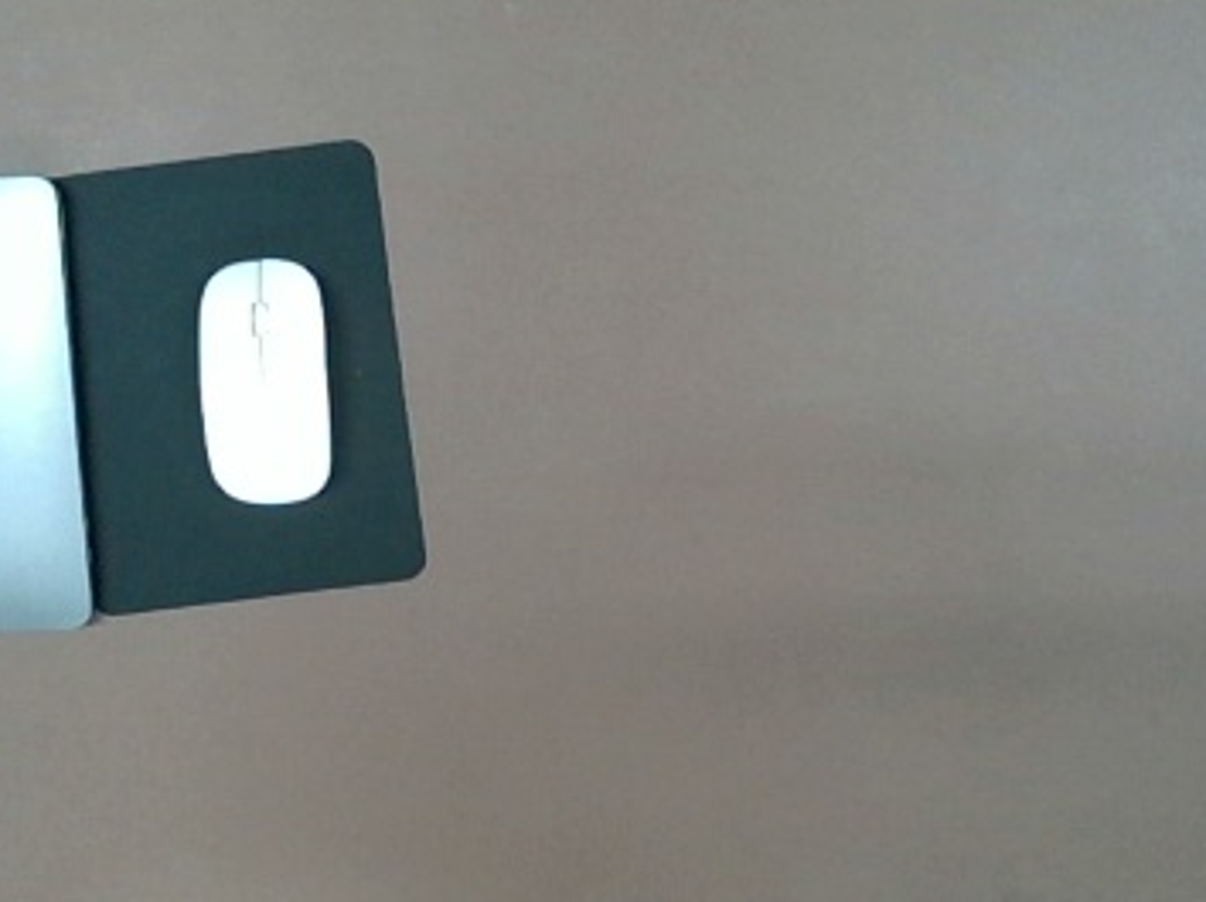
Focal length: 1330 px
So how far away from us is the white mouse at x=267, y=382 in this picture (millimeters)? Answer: That's 615 mm.
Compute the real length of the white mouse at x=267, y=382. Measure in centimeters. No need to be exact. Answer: Around 11 cm, longest side.
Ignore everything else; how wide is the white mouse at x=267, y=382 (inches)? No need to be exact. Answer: About 2 in.
